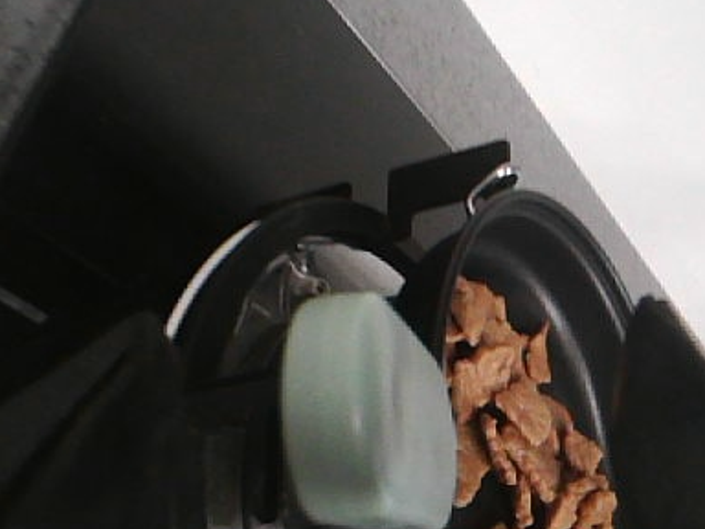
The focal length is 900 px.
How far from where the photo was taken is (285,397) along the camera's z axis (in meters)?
0.119

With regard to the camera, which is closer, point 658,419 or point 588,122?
point 658,419

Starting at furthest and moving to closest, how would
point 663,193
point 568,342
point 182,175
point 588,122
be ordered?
point 663,193, point 588,122, point 568,342, point 182,175

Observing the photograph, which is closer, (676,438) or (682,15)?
(676,438)

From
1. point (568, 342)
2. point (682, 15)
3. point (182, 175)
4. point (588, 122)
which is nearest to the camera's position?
point (182, 175)

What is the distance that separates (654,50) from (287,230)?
0.275m

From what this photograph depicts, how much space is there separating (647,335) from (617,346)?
230 mm

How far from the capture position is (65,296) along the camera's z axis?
0.758ft

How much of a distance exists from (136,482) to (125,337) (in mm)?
16

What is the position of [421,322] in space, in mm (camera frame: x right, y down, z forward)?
(16, 13, 211)

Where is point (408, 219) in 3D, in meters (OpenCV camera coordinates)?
(0.020, -0.016, 0.323)

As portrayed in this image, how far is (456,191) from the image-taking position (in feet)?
1.022

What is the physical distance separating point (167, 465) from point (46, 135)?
146 millimetres

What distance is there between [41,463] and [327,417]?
0.135 ft

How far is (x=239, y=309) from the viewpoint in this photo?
0.857 ft

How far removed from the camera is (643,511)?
0.342 ft

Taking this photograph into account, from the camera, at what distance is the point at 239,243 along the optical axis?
26.8 centimetres

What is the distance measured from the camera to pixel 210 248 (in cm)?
27.6

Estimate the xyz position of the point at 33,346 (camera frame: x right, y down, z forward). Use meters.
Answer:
(-0.075, 0.019, 0.222)

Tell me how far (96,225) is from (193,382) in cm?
4.9

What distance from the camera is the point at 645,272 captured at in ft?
2.099

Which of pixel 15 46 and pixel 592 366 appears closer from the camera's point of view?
pixel 15 46

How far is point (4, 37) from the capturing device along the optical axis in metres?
0.232
